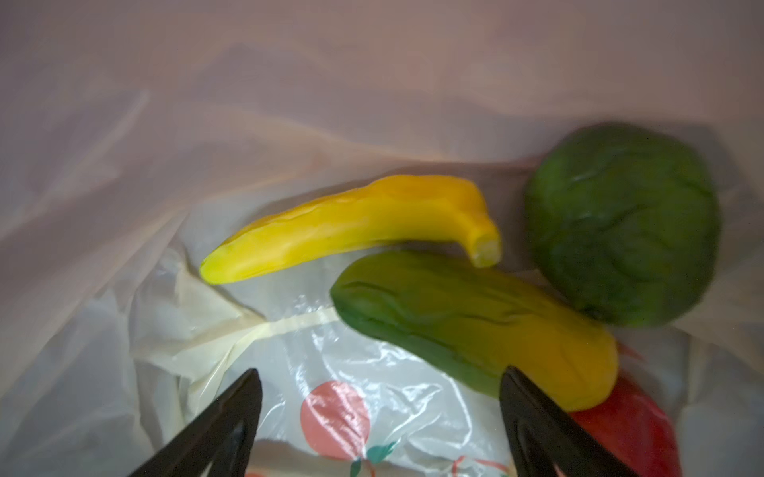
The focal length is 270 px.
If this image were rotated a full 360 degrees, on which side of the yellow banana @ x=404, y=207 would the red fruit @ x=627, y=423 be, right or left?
right
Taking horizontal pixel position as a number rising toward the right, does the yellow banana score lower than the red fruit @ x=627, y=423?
yes
